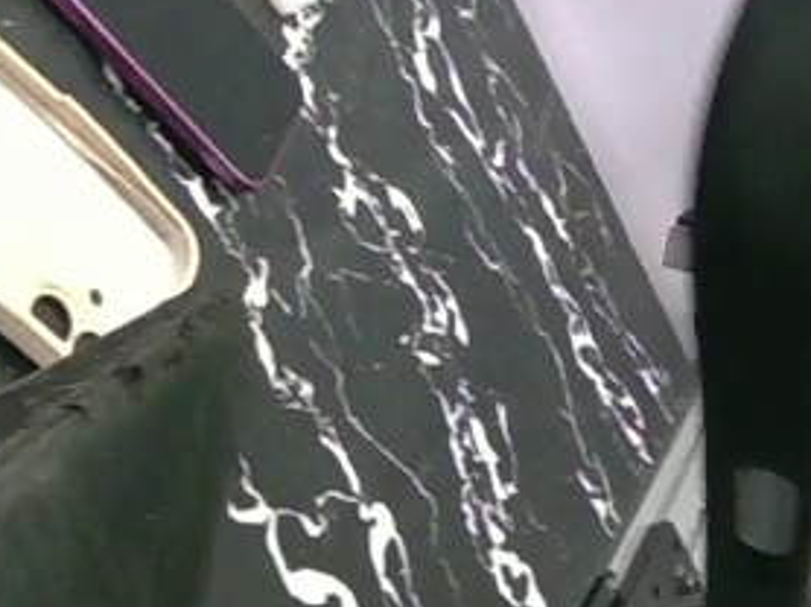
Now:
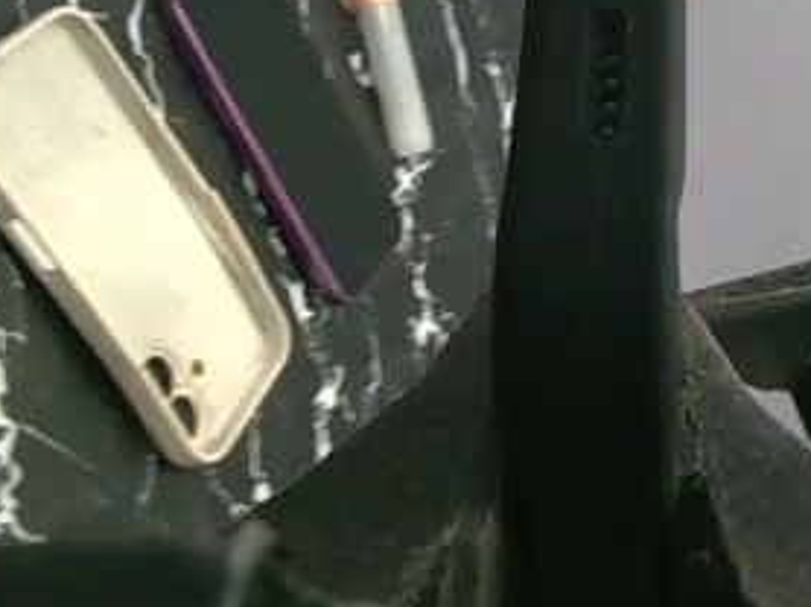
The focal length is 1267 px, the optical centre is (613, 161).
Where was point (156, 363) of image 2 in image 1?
[46, 303]
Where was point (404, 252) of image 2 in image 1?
[310, 118]
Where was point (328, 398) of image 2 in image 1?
[257, 295]
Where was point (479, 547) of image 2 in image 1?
on the gripper
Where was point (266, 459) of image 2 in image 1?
hidden
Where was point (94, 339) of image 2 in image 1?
out of view
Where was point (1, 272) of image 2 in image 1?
out of view
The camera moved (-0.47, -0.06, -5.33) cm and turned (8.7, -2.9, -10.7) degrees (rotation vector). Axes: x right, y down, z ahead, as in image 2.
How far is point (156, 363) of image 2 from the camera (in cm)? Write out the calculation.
Match in image 1: (46, 303)
Lens distortion: small
Corrected for the turn = (46, 303) rotated by (-8.7, 2.9, 10.7) degrees = (75, 393)
Parallax in x = 75 - 156 = -81 px
Pixels from centre = 75 - 613 = -538 px
Depth = (focal length * move right - pixels from centre * move ahead) / parallax = (1267 * (-0.47) - (-538) * (-5.33)) / (-81) = (-595.49 - 2867.54) / (-81) = -3463.03 / (-81) = 42.8 cm
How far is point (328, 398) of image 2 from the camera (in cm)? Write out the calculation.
Match in image 1: (257, 295)
Lens distortion: small
Corrected for the turn = (257, 295) rotated by (-8.7, 2.9, 10.7) degrees = (281, 426)
Parallax in x = 281 - 328 = -47 px
Pixels from centre = 281 - 613 = -332 px
Depth = (focal length * move right - pixels from centre * move ahead) / parallax = (1267 * (-0.47) - (-332) * (-5.33)) / (-47) = (-595.49 - 1769.56) / (-47) = -2365.05 / (-47) = 50.3 cm
